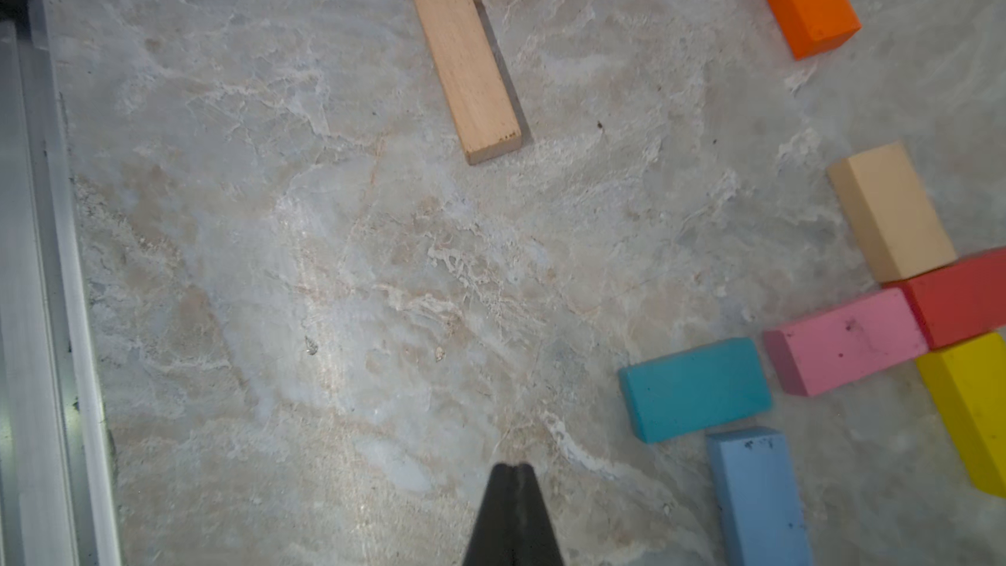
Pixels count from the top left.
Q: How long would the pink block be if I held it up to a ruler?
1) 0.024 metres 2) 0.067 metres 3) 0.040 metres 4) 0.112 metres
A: 2)
